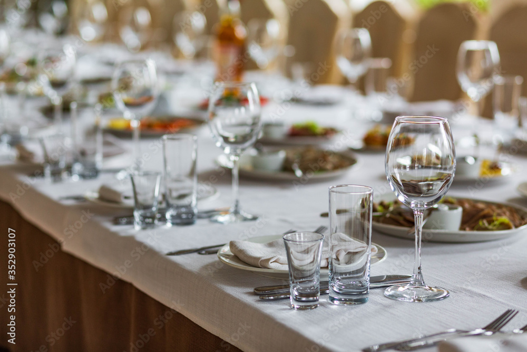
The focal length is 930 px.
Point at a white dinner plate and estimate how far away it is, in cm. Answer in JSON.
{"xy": [279, 273], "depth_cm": 107.3}
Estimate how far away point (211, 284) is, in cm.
108.0
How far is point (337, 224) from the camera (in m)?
1.024
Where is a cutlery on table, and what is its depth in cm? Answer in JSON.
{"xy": [325, 288], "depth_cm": 105.7}
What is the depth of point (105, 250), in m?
1.292
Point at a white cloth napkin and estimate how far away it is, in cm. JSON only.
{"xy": [279, 251], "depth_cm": 112.2}
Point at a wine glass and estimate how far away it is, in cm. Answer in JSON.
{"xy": [419, 186], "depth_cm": 102.6}
